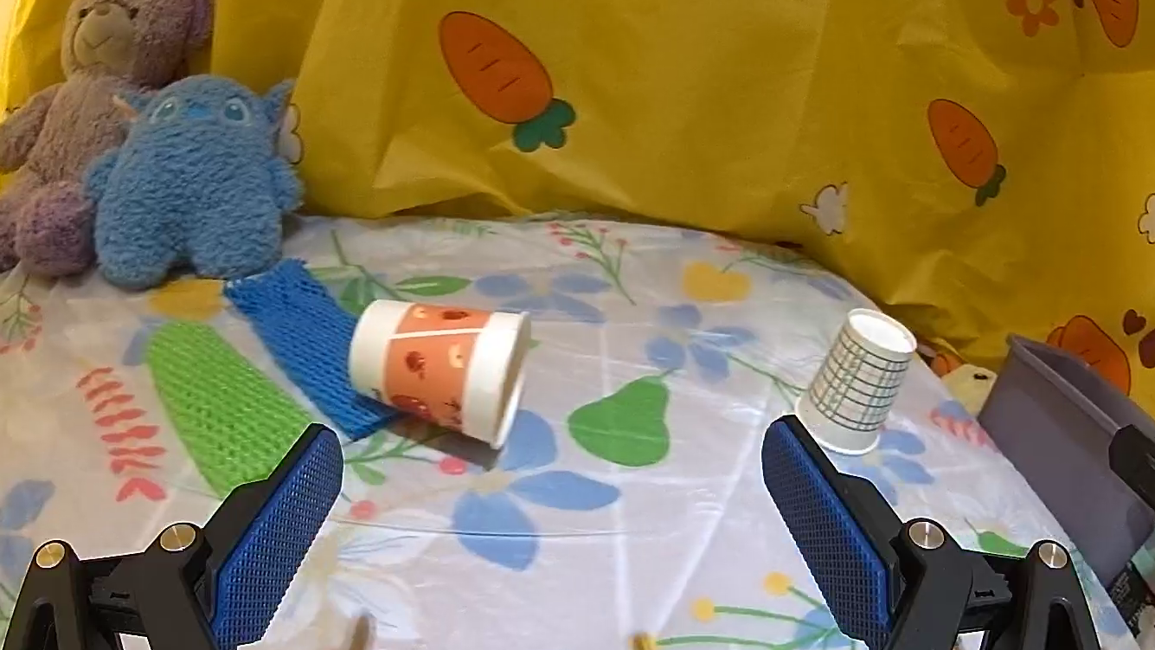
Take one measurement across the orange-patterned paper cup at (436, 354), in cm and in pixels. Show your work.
Physical size: about 5.6 cm
Edge pixels: (426, 420), (445, 307)
Size in the image = sqrt((445 - 426)^2 + (420 - 307)^2) = 115 px
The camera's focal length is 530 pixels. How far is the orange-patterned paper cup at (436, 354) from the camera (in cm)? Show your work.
Distance = focal length * physical size / size in the image = 530 * 5.6 / 115 = 25.8 cm
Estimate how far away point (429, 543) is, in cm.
20.5
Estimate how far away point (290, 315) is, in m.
0.323
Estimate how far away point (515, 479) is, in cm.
24.8
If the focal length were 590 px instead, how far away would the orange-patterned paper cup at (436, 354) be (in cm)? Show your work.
Distance = focal length * physical size / size in the image = 590 * 5.6 / 115 = 28.7 cm
